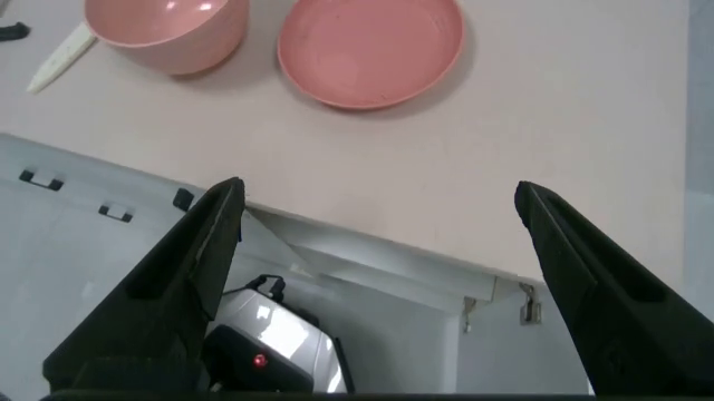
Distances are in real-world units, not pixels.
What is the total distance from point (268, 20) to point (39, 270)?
1361 millimetres

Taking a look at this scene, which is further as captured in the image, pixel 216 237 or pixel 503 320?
pixel 503 320

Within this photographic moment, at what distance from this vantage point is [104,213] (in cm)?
105.7

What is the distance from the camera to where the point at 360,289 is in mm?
1051

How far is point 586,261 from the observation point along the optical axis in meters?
0.090

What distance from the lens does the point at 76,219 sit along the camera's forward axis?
128.7 cm

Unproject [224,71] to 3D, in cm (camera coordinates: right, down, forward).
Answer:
(-13.9, -13.4, 39.5)

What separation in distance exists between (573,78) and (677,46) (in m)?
0.103

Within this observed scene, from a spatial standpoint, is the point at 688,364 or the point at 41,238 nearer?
the point at 688,364

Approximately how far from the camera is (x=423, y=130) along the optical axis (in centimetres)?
34.7

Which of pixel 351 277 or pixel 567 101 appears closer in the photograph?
pixel 567 101

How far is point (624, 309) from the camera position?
0.247 feet

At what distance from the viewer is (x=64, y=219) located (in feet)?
4.251

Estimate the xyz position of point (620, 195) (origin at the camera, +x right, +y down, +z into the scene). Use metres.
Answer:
(0.228, 0.000, 0.308)

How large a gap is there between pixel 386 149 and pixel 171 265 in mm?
270

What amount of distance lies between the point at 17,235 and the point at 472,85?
1.648 m

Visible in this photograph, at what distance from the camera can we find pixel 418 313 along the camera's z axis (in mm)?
1006
